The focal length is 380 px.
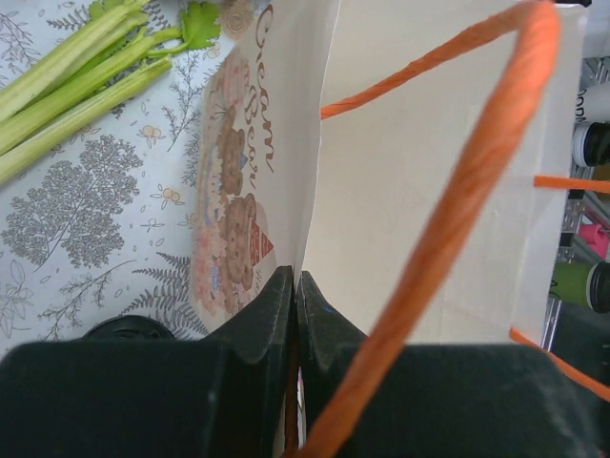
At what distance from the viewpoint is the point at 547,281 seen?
0.249m

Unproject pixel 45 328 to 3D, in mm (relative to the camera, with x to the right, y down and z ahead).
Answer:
(-217, 83, 317)

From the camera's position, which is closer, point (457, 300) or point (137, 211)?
point (457, 300)

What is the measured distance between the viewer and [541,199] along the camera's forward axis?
250 millimetres

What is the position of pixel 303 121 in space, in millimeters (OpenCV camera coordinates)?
(2, -40, 136)

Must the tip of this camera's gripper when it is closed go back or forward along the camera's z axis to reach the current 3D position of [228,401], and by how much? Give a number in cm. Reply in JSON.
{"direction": "back", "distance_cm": 11.4}

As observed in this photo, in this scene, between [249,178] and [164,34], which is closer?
[249,178]

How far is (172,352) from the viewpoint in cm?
3.3

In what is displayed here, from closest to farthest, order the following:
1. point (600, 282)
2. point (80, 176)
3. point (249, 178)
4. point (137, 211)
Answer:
point (249, 178) < point (80, 176) < point (137, 211) < point (600, 282)

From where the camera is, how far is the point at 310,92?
13.2cm

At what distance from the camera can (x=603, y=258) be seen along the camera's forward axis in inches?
34.22

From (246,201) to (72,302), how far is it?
23.3cm

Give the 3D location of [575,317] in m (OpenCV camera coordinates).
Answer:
(0.623, 0.190, 0.829)

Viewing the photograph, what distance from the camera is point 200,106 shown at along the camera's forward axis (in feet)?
1.234

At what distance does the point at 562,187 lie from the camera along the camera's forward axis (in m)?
0.246

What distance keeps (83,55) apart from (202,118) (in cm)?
11.3

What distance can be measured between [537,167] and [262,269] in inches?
8.13

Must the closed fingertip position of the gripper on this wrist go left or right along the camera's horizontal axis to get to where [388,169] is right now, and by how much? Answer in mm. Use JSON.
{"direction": "right", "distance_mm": 66}

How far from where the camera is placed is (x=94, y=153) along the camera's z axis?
33.1cm

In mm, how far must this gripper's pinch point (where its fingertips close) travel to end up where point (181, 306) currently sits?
261

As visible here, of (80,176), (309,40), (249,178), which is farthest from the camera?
(80,176)

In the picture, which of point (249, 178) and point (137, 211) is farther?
point (137, 211)

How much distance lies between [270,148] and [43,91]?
0.784 ft

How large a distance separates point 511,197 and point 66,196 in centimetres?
35.4

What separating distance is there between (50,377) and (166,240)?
1.154ft

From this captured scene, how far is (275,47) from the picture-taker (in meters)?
0.160

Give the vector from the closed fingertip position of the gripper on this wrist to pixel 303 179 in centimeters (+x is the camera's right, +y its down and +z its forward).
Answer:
(0.4, -3.7, -1.6)
